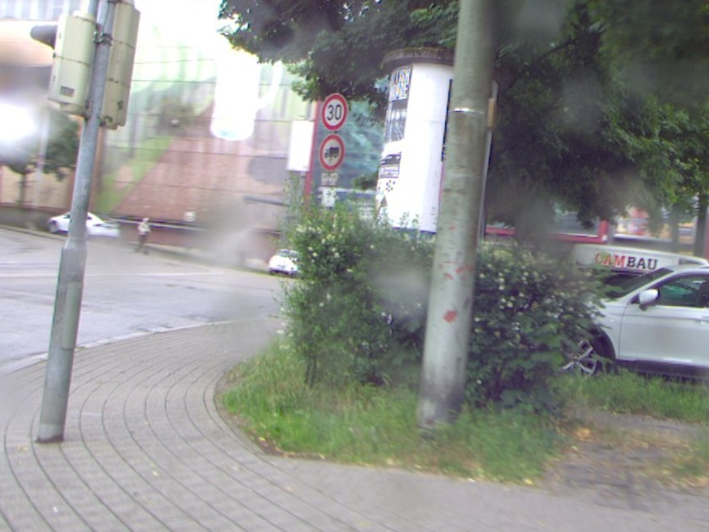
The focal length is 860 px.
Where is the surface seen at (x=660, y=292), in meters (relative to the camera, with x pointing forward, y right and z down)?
(9.73, 3.57, 0.29)

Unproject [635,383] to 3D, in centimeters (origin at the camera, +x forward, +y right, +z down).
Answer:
(884, 298, 120)

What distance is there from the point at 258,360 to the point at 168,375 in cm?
100

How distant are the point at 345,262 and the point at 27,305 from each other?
975 centimetres

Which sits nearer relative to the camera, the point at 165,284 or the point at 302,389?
the point at 302,389

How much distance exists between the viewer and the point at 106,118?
6168 mm

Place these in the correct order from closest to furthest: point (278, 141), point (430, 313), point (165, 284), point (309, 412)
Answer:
point (430, 313) < point (309, 412) < point (165, 284) < point (278, 141)

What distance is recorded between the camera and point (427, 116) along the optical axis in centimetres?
902

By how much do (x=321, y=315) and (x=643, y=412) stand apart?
11.7 ft

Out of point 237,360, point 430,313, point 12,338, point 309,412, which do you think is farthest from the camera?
point 12,338

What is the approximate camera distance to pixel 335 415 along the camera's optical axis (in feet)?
22.7

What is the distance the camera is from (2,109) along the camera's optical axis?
56.4 metres

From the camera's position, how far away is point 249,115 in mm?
58486

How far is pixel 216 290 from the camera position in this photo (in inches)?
934

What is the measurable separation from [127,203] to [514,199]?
158ft

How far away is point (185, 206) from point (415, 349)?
54524 millimetres

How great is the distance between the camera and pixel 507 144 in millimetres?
10388

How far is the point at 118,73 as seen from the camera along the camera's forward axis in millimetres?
6217

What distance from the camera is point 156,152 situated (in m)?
61.3

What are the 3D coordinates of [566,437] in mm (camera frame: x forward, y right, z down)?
(6889, 1740, 1348)

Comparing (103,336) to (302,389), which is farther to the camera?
(103,336)

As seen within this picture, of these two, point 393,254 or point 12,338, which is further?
point 12,338

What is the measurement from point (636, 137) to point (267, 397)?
627 cm
